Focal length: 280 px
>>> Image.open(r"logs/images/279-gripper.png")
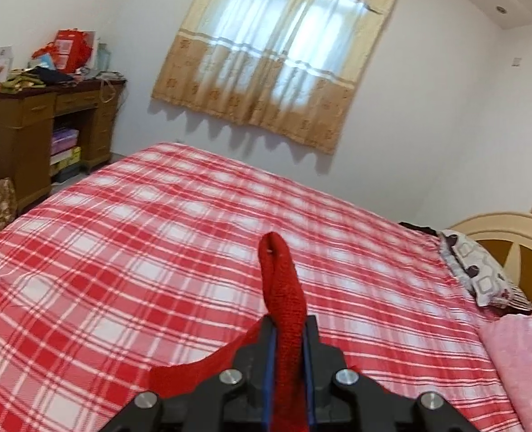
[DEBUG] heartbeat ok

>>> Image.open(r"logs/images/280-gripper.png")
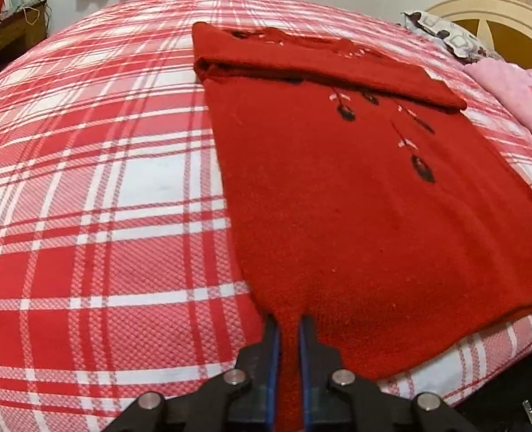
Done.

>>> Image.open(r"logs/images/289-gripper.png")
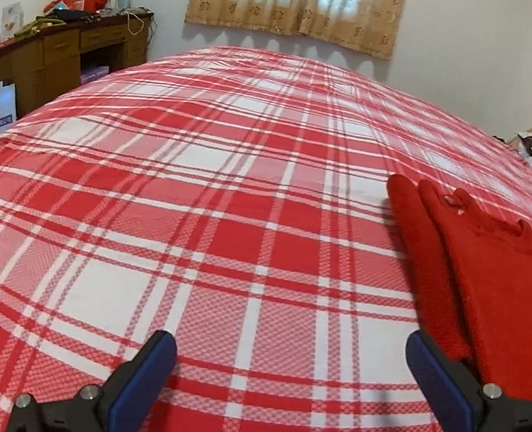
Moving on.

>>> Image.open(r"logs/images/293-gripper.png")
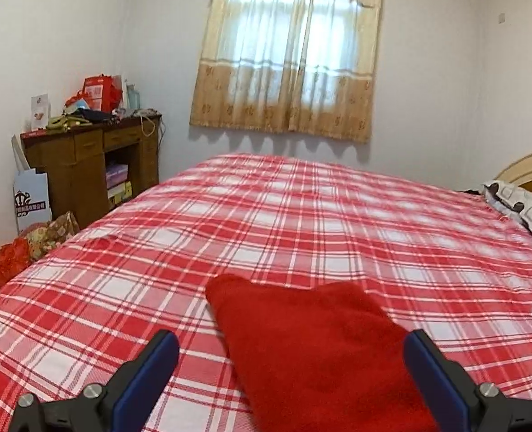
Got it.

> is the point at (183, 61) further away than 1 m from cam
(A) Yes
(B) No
A
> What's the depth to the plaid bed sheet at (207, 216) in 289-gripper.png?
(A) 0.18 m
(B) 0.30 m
A
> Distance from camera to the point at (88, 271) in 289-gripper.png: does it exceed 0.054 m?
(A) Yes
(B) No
A
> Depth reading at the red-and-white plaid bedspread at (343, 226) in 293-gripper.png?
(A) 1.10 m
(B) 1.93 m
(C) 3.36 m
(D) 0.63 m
D
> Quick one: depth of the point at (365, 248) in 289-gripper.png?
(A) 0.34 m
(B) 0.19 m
B
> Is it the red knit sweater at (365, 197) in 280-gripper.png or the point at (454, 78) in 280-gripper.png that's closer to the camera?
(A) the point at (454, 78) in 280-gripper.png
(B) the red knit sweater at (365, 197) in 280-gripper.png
B
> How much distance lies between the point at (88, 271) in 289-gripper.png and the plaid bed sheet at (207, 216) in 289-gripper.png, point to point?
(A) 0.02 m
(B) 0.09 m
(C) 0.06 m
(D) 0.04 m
B
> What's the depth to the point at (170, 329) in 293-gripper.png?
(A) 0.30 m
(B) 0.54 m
A
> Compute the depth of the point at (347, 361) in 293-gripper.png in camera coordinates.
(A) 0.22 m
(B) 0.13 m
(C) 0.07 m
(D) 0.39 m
A
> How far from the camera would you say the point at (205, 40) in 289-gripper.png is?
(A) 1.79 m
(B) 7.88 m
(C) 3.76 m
A
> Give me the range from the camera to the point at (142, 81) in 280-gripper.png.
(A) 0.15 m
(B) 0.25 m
B
